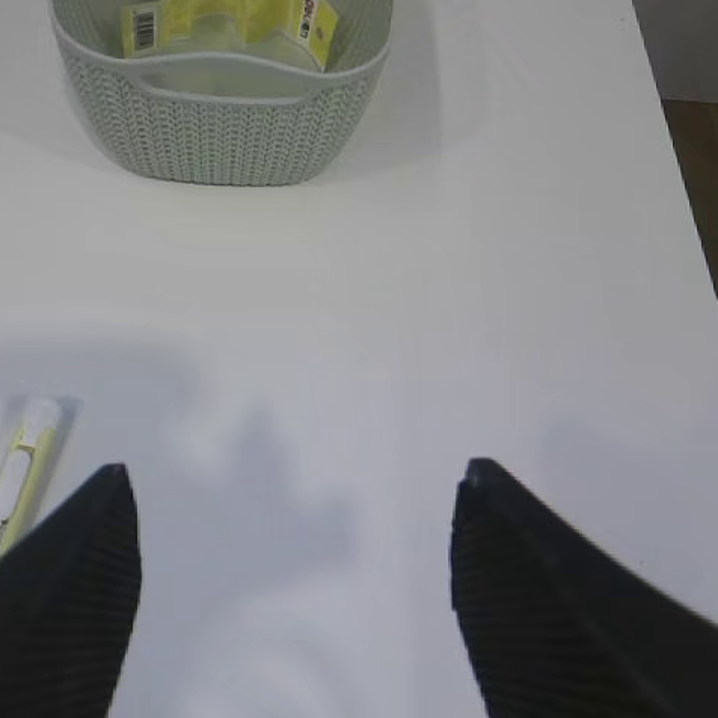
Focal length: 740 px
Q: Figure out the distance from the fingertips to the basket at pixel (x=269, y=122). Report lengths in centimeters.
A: Around 23.8 cm
